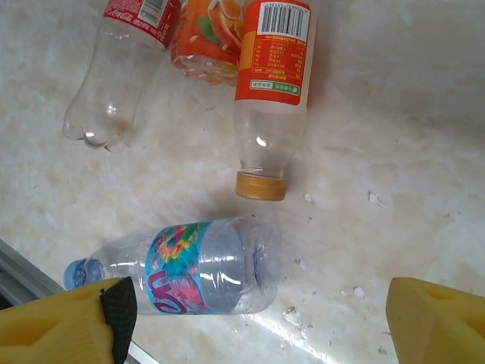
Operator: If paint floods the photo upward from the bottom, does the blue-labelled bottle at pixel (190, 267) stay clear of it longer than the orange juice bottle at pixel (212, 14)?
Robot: No
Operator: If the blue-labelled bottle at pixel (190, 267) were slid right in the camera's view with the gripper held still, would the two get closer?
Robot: Yes
